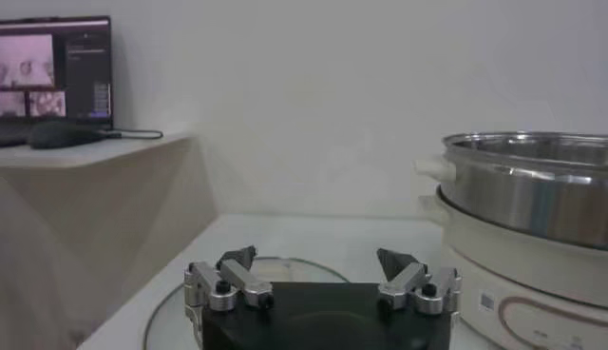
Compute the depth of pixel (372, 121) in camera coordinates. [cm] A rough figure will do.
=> 70 centimetres.
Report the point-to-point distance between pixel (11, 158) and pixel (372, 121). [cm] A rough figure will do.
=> 63 centimetres.
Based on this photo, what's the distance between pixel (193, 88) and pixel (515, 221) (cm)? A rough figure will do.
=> 67 centimetres.
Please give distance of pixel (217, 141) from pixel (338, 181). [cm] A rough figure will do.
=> 30 centimetres.
